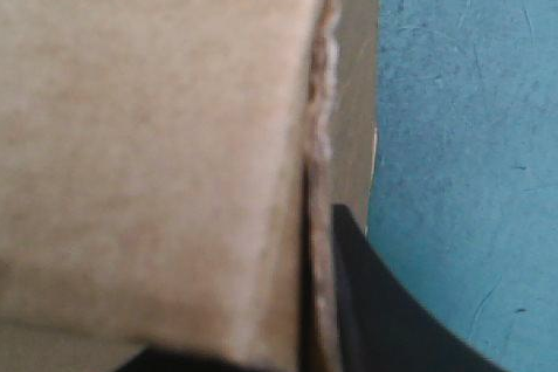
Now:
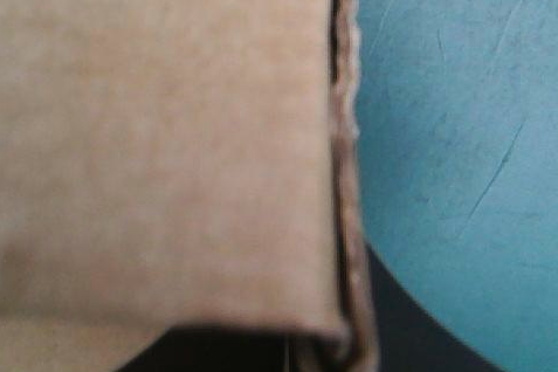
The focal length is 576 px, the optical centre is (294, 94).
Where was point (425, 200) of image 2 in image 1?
[522, 168]
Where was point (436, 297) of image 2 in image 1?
[542, 274]
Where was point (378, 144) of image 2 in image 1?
[471, 111]
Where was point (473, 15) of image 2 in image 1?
out of view
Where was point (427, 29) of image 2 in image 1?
[513, 5]
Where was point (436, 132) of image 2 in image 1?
[529, 100]
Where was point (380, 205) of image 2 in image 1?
[476, 173]
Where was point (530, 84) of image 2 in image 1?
out of view
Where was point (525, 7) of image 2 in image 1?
out of view
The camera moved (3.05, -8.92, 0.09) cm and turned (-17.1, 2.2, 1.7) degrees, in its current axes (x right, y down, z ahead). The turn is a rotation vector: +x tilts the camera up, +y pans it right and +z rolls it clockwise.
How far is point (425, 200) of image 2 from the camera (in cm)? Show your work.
Match in image 1: (522, 168)
Lens distortion: small
Without the rotation = (522, 168) rotated by (17.1, -2.2, -1.7) degrees = (498, -12)
Disparity in y = -12 - 200 = -212 px
Pixels from centre = -12 - 94 = -106 px
Depth = (focal length × move down - pixels from centre × move ahead) / disparity = (576 × (-8.92) - (-106) × 0.09) / (-212) = (-5137.92 - (-9.54)) / (-212) = -5128.38 / (-212) = 24.2 cm
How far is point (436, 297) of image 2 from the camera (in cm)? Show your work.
Match in image 1: (542, 274)
Lens distortion: small
Without the rotation = (542, 274) rotated by (17.1, -2.2, -1.7) degrees = (508, 89)
Disparity in y = 89 - 297 = -208 px
Pixels from centre = 89 - 94 = -5 px
Depth = (focal length × move down - pixels from centre × move ahead) / disparity = (576 × (-8.92) - (-5) × 0.09) / (-208) = (-5137.92 - (-0.45)) / (-208) = -5137.47 / (-208) = 24.7 cm
